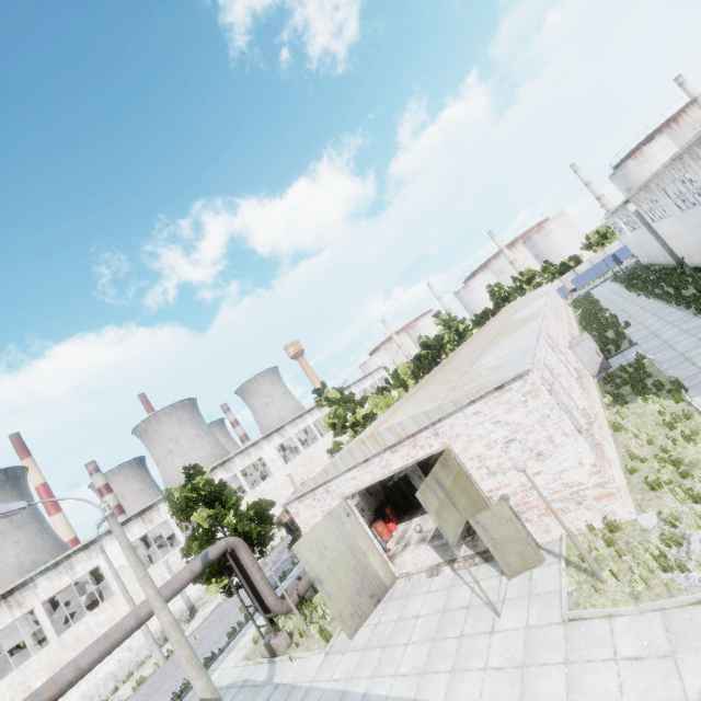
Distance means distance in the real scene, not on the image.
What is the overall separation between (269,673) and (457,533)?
1097 cm

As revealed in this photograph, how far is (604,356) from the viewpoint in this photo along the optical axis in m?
20.7

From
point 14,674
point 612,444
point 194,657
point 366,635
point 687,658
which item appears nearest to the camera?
point 687,658

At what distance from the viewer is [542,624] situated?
28.2ft

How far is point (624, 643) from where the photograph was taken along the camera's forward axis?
279 inches

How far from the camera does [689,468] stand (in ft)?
33.3

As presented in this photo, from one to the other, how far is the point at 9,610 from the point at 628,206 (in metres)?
59.4

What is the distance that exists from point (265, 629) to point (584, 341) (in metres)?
23.3

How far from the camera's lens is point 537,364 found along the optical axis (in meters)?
12.1

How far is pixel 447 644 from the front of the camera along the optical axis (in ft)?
32.5

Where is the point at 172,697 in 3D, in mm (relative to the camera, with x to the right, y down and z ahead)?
(-9149, 17819, 18016)

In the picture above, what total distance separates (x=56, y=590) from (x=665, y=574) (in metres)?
35.0

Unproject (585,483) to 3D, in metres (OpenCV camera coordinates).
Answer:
(6.82, 3.87, 10.18)

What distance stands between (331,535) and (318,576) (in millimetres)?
1477

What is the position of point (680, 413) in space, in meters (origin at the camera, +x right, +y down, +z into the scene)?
(12.01, 2.29, 12.74)

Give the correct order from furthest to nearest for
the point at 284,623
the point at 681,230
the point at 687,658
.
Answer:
the point at 681,230, the point at 284,623, the point at 687,658

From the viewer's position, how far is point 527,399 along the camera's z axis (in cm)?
1047

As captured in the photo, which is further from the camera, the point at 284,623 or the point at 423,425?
the point at 284,623

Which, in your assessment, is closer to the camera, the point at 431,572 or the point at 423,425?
the point at 423,425

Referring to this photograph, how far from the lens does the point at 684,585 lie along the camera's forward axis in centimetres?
736

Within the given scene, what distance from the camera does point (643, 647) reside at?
682 centimetres

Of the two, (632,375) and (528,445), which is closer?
(528,445)

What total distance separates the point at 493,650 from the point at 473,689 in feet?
3.35
